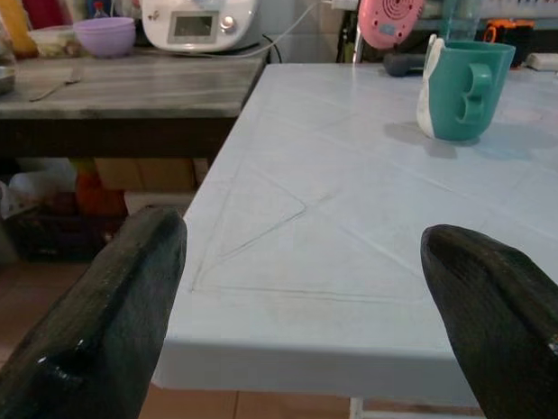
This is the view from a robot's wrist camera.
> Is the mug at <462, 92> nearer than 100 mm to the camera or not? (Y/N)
N
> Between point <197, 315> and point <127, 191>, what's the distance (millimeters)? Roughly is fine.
about 1105 mm
